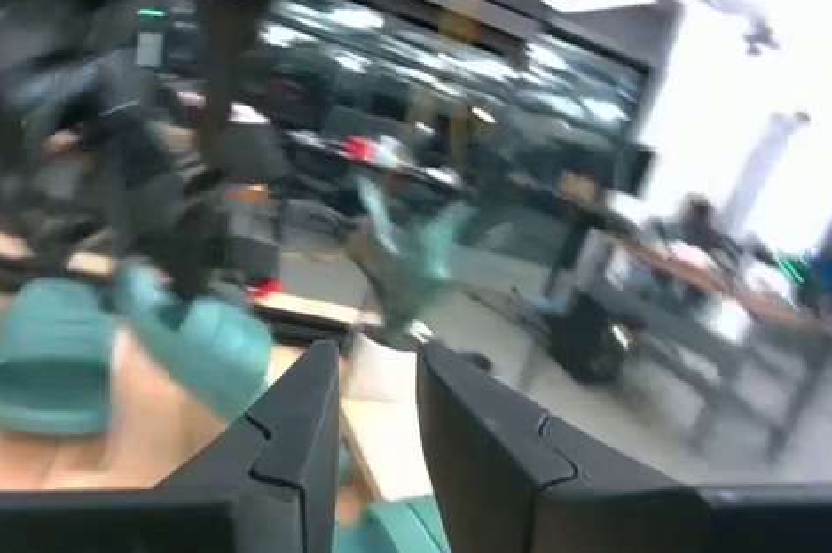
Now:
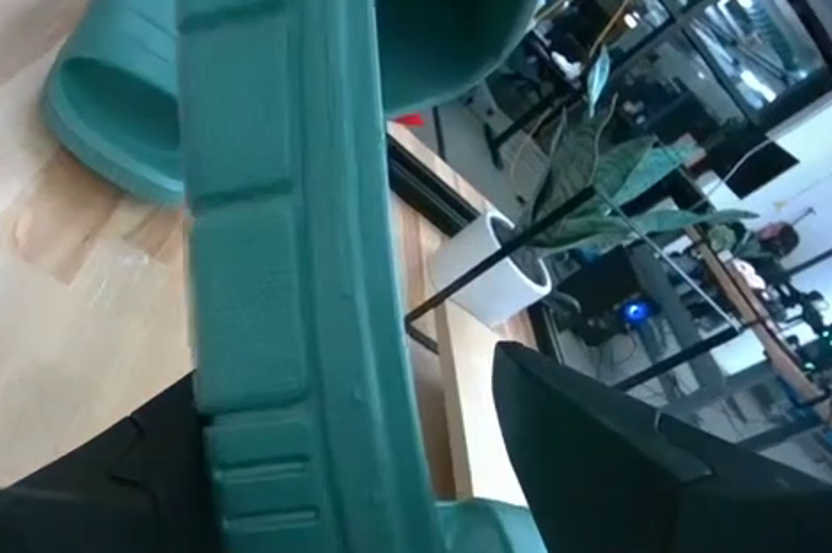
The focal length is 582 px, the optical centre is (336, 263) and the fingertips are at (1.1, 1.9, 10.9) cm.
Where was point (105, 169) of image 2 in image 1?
[42, 427]
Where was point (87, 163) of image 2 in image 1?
[28, 430]
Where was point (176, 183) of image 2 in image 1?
[102, 415]
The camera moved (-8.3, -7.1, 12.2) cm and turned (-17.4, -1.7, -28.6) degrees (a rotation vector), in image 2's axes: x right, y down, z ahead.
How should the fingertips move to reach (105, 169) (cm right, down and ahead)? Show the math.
Same point in image 1: (42, 427)
Lens distortion: small
Without the rotation = (42, 427) rotated by (17.4, 1.7, 28.6) degrees = (64, 100)
Parallax in y = 100 - 169 = -69 px
Pixels from centre = 100 - 263 = -163 px
Depth = (focal length * move down - pixels from centre * move ahead) / parallax = (582 * (-7.1) - (-163) * 12.2) / (-69) = (-4132.2 - (-1988.6)) / (-69) = -2143.6 / (-69) = 31.1 cm
Right of the camera = (x - centre x) * depth / focal length = (105 - 336) * 31.1 / 582 = -12.3 cm
Down from the camera = (y - centre y) * depth / focal length = (169 - 263) * 31.1 / 582 = -5.0 cm
Offset = (right, down, depth) - fingertips = (-12.3, -5.0, 31.1) - (1.1, 1.9, 10.9) = (-13.4, -6.9, 20.2) cm
Would closing now pinch that exact spot? no
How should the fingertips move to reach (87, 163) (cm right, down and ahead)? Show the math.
Same point in image 1: (28, 430)
Lens distortion: small
Without the rotation = (28, 430) rotated by (17.4, 1.7, 28.6) degrees = (51, 96)
Parallax in y = 96 - 163 = -67 px
Pixels from centre = 96 - 263 = -167 px
Depth = (focal length * move down - pixels from centre * move ahead) / parallax = (582 * (-7.1) - (-167) * 12.2) / (-67) = (-4132.2 - (-2037.4)) / (-67) = -2094.8 / (-67) = 31.3 cm
Right of the camera = (x - centre x) * depth / focal length = (87 - 336) * 31.3 / 582 = -13.4 cm
Down from the camera = (y - centre y) * depth / focal length = (163 - 263) * 31.3 / 582 = -5.4 cm
Offset = (right, down, depth) - fingertips = (-13.4, -5.4, 31.3) - (1.1, 1.9, 10.9) = (-14.5, -7.3, 20.4) cm
Would closing now pinch that exact spot? no
